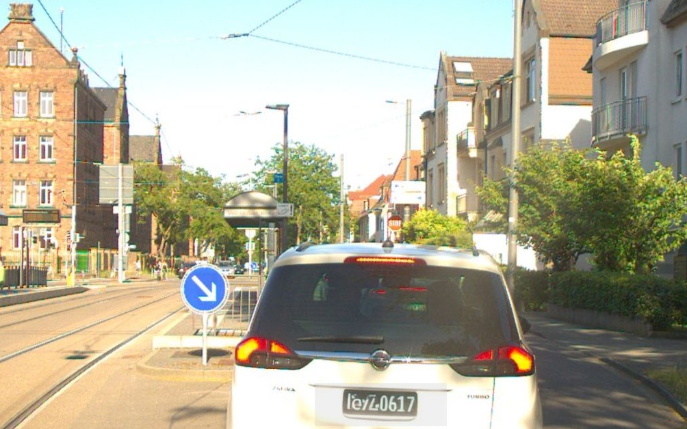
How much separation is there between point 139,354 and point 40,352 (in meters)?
1.77

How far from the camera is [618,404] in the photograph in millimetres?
12802

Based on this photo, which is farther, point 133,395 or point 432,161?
point 432,161

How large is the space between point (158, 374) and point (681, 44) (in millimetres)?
24501

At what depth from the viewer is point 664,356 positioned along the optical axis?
1799cm

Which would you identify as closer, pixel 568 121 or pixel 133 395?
pixel 133 395

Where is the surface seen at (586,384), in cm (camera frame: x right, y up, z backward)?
(327, -219, -1479)

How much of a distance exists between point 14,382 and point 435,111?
59.4 meters

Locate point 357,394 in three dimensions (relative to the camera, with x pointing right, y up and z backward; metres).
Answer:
(0.07, -0.93, -5.95)

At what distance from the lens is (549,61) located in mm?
50334

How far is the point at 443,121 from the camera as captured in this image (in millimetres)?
69152

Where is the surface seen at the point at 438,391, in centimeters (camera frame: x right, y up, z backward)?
(50, -89, -579)

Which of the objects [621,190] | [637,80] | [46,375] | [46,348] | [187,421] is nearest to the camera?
[187,421]

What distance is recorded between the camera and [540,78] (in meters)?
50.2

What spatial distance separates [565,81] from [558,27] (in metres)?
2.45

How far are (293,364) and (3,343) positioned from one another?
1582 centimetres

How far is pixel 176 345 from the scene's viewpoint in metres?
17.6

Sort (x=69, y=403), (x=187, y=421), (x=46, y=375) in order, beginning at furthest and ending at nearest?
(x=46, y=375), (x=69, y=403), (x=187, y=421)

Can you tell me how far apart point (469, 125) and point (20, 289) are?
29.2 metres

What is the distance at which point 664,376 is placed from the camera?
14938 mm

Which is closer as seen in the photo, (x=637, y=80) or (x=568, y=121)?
(x=637, y=80)

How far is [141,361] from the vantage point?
16.6 metres

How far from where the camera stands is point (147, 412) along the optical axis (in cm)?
1121
